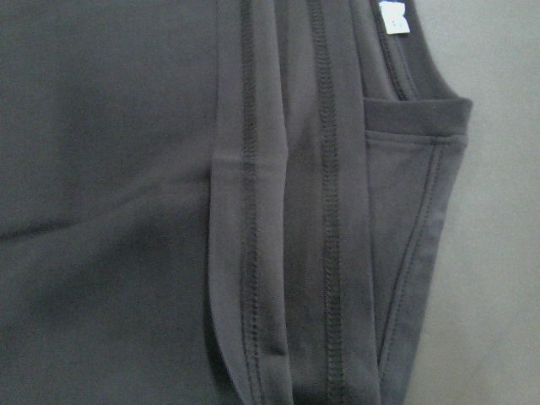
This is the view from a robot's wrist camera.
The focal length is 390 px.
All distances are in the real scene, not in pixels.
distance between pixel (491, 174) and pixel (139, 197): 0.169 meters
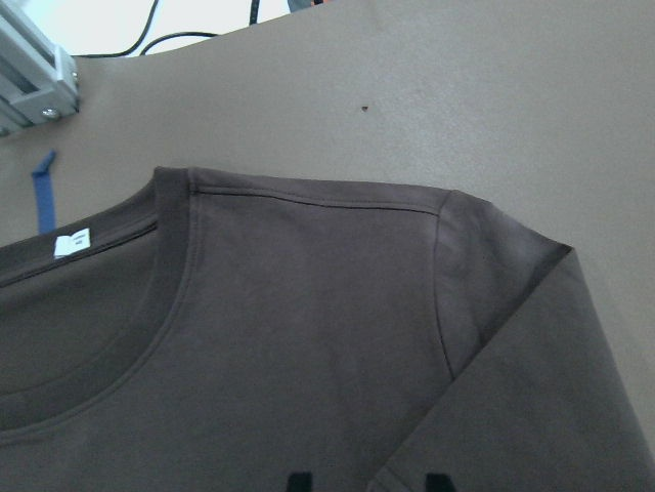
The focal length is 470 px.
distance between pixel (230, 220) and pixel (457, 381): 0.136 meters
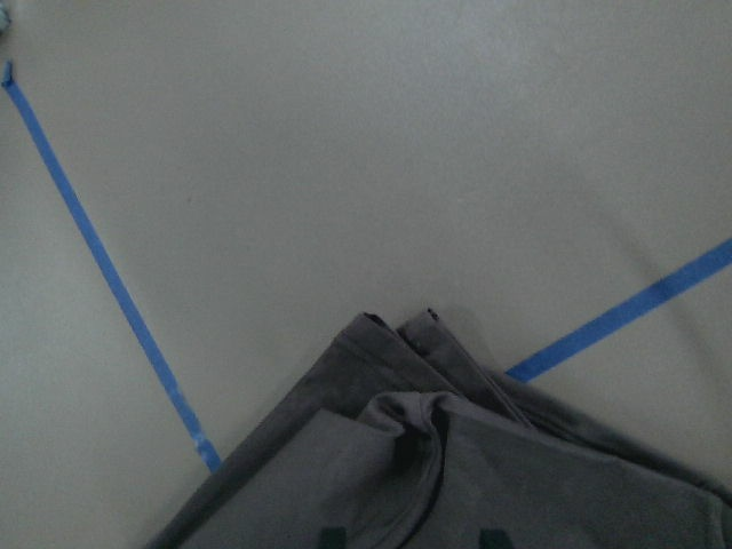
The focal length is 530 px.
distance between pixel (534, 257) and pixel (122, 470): 0.278 meters
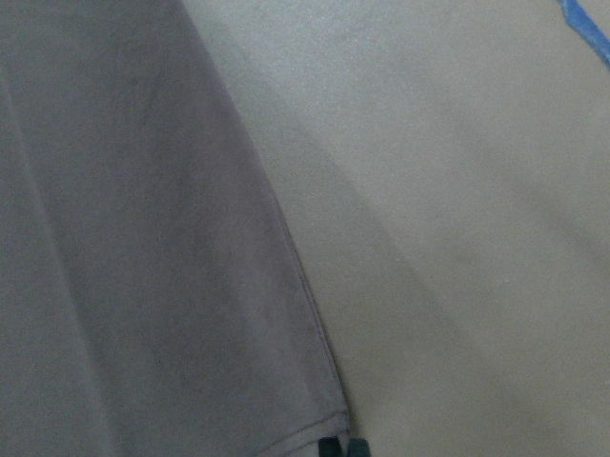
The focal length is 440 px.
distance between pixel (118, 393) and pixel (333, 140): 0.157 meters
